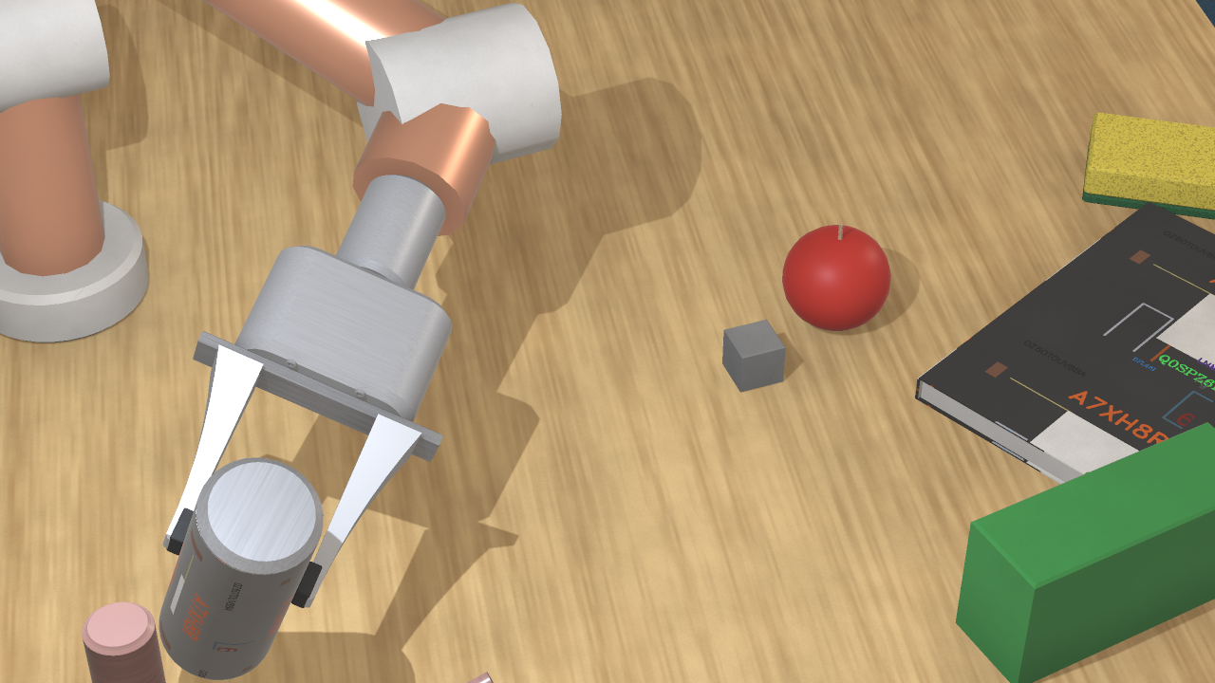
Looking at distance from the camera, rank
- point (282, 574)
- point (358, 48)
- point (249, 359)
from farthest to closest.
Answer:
point (358, 48) → point (249, 359) → point (282, 574)

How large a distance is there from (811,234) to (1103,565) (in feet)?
0.975

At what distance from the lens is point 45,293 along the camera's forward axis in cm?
127.0

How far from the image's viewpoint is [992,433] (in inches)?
48.40

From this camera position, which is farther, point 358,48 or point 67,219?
point 67,219

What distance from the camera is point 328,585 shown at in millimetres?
1149

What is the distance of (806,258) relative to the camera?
1272mm

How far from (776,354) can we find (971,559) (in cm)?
20.3

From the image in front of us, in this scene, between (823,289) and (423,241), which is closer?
(423,241)

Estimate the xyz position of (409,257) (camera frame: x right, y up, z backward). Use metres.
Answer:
(-0.094, 0.040, -1.081)

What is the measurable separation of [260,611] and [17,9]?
0.387m

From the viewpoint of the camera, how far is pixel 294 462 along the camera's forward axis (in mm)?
1217

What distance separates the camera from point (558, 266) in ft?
4.417

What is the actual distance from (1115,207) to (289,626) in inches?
22.99

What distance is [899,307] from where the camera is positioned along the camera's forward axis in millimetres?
1318

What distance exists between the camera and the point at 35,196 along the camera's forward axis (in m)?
1.246

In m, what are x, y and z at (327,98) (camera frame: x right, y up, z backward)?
(-0.182, 0.159, -1.479)
